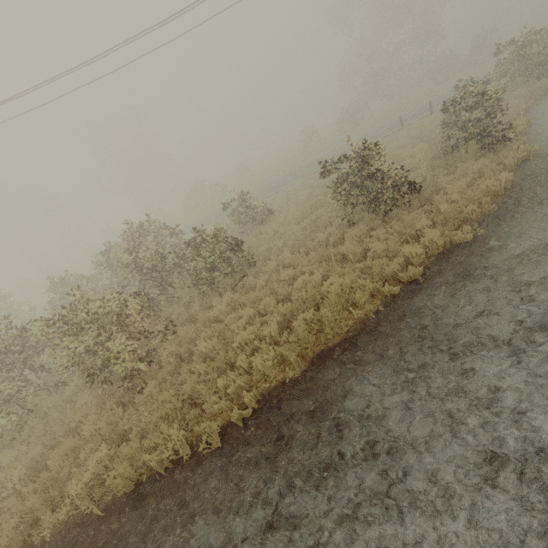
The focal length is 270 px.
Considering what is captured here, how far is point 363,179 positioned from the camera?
9.95m

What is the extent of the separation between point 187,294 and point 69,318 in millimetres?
4309

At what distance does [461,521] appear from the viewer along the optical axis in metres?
3.12

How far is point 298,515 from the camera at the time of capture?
12.5 ft

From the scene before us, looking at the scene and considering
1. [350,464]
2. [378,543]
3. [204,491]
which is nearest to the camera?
[378,543]

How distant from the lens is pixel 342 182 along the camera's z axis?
10023mm

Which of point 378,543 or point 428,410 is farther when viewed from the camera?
point 428,410

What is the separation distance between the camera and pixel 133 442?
595 centimetres

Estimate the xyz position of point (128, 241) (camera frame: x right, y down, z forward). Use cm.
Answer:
(-659, -149, 1237)

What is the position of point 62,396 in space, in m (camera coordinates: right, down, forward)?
(-6.52, 3.79, 8.46)

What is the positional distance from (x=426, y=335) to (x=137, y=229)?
12693 mm

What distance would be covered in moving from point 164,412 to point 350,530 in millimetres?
4048

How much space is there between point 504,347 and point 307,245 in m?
6.52

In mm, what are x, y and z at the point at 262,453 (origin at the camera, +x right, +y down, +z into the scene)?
(-200, 3107, 4746)

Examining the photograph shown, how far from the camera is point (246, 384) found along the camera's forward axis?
20.2 feet

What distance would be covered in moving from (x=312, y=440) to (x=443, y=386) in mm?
2298

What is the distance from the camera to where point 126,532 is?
182 inches

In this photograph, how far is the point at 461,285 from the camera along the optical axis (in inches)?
234

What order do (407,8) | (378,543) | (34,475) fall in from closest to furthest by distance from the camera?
(378,543), (34,475), (407,8)

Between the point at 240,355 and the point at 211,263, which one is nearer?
the point at 240,355

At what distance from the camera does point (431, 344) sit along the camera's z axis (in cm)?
508

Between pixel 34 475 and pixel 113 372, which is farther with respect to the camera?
pixel 113 372

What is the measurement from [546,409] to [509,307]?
198 cm
